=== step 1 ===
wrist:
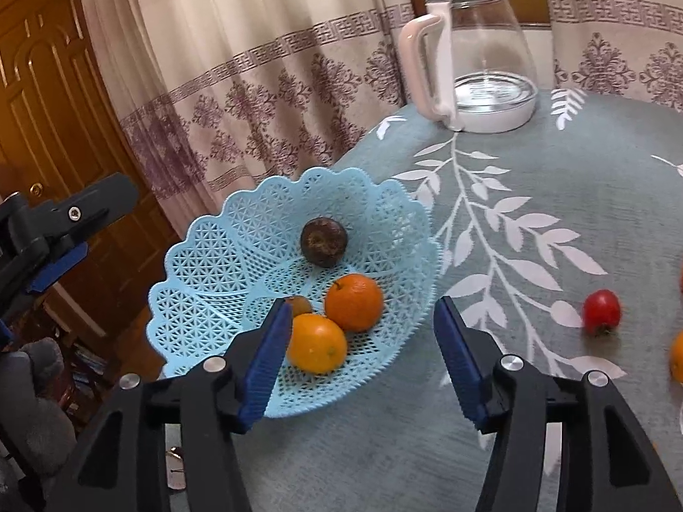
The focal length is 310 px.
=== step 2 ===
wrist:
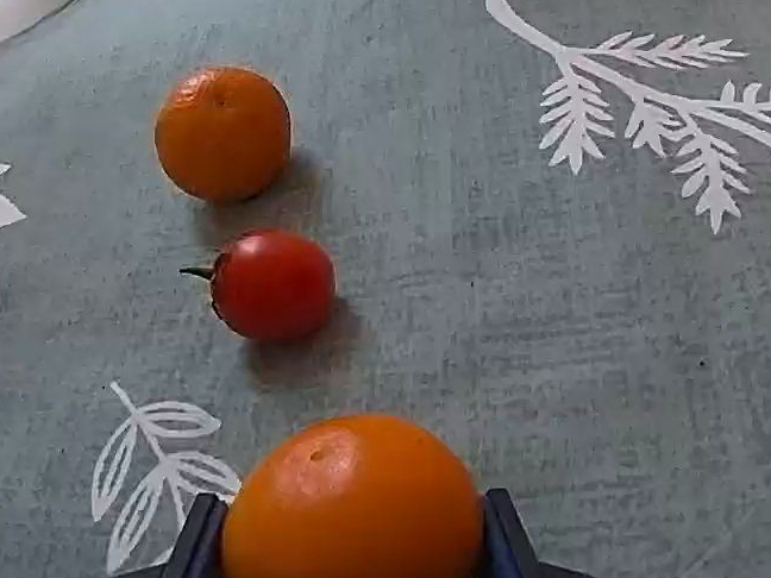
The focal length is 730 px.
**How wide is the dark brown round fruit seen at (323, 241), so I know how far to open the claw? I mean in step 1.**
0.041 m

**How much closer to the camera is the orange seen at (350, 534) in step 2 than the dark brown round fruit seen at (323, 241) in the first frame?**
0.150 m

